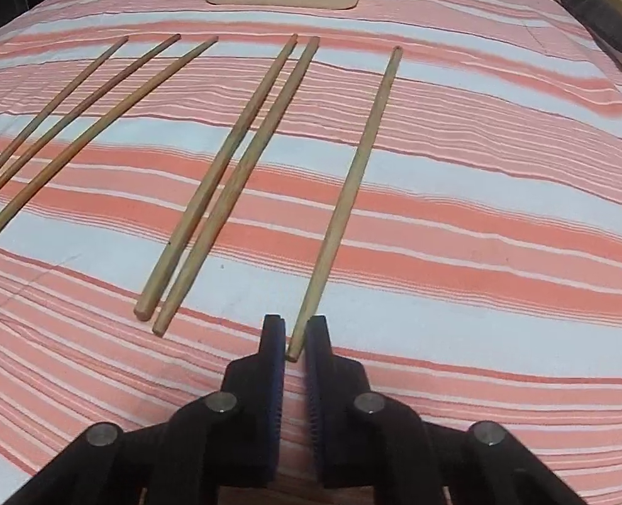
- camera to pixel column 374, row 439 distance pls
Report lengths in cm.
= 7.5
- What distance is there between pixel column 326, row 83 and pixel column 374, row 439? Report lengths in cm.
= 20.9
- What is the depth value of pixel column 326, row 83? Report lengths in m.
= 0.225
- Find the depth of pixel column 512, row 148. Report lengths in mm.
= 193
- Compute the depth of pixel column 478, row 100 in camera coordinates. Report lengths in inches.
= 8.7
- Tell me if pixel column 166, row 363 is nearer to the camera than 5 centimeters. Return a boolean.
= False
